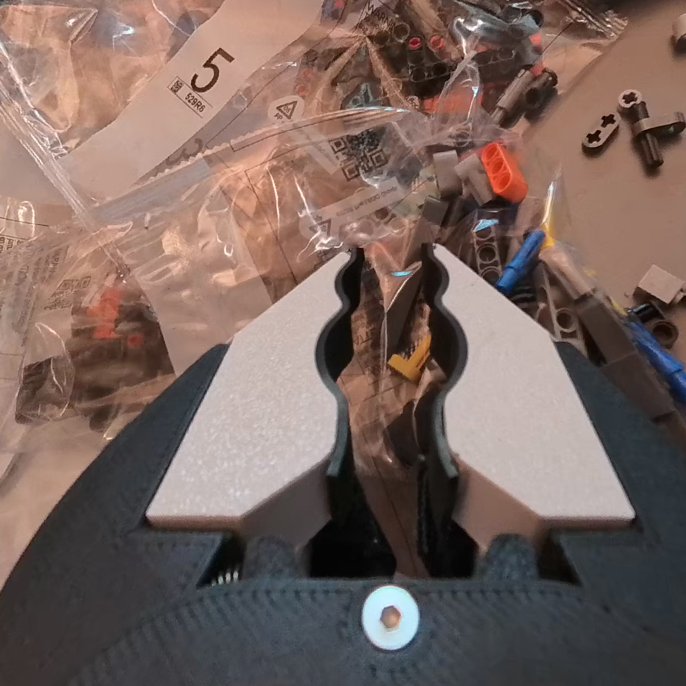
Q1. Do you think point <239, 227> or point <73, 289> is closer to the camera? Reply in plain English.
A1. That's point <239, 227>.

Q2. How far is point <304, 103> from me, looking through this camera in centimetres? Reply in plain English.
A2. Around 16.6 cm.

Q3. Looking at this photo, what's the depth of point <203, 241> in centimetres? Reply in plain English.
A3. Its depth is about 15.7 cm.

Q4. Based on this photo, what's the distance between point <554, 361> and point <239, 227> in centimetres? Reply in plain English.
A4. That's roughly 11.1 cm.

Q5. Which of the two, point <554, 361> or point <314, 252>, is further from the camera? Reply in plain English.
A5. Point <314, 252> is farther.

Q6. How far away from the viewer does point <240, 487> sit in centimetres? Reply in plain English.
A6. 7.1 cm.

